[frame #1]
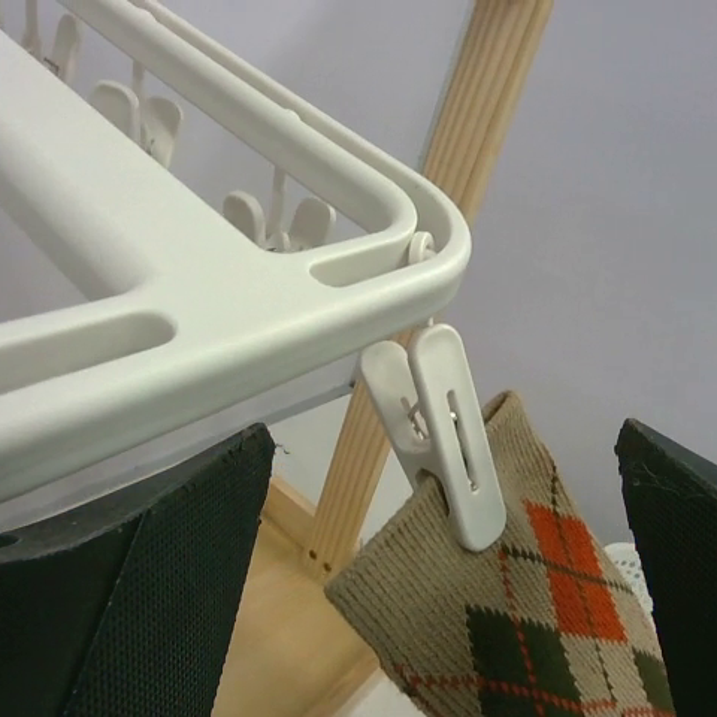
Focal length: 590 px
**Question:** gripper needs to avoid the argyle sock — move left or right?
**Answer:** left

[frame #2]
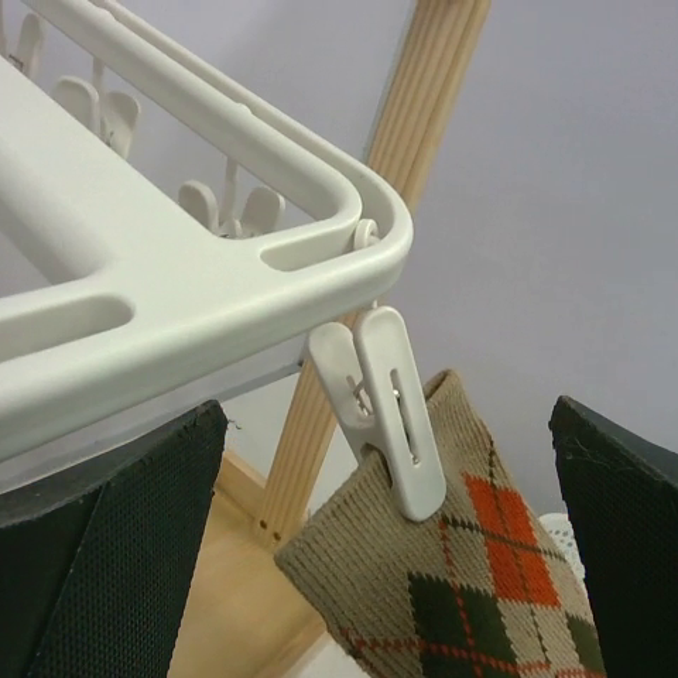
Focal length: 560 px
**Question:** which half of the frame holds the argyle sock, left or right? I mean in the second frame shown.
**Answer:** right

